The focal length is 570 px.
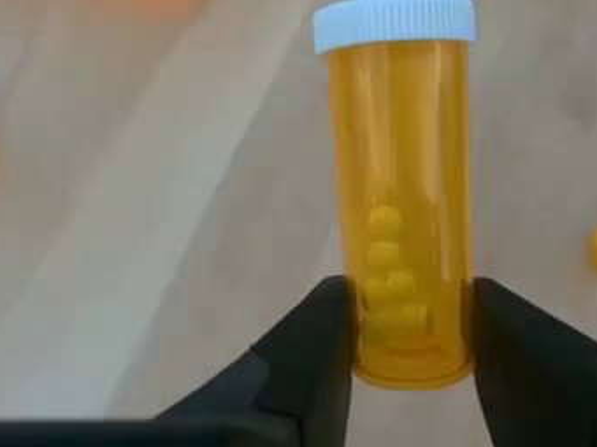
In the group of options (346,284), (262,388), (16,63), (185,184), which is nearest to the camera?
(262,388)

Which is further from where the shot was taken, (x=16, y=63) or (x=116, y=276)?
(x=16, y=63)

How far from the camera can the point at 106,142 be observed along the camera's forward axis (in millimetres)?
235

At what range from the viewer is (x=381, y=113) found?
0.087 meters

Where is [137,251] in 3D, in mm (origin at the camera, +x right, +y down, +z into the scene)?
(-58, 10, 217)

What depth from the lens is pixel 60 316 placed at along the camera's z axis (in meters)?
0.207

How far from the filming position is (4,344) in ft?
0.668

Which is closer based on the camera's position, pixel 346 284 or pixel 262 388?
pixel 262 388

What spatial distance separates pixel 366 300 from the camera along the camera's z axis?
0.095m

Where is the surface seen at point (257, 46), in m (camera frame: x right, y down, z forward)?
(-0.018, -0.079, 0.255)

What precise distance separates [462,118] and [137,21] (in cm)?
20.7

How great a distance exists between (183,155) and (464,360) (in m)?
0.164

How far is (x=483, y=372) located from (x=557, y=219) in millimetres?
154

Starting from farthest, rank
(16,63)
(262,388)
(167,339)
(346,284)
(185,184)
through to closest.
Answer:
(16,63) → (185,184) → (167,339) → (346,284) → (262,388)

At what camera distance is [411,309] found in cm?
9.2

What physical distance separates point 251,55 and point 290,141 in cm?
4.7

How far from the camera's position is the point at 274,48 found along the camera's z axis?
0.255 m

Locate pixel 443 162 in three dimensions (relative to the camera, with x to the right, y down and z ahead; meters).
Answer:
(0.023, -0.010, 0.089)

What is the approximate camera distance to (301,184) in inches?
8.99

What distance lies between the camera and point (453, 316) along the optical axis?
0.094 metres

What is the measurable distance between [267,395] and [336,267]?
5.98 inches

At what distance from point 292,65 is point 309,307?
18.0cm

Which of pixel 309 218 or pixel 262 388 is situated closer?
pixel 262 388
